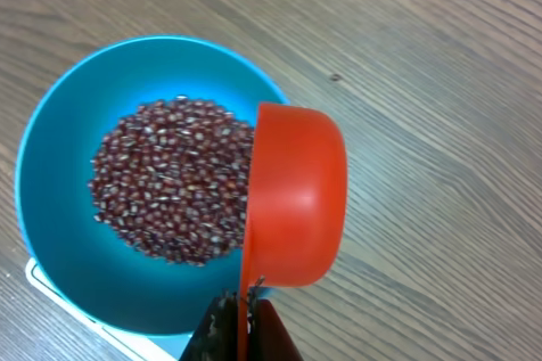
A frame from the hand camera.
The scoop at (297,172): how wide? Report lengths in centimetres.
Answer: 2.8
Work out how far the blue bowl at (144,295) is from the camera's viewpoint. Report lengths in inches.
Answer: 9.2
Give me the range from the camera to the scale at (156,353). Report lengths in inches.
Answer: 11.3
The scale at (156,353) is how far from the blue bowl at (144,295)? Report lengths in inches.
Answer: 3.2
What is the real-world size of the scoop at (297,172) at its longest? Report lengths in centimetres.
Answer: 5.5
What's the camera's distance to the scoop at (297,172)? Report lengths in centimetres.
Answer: 10.2
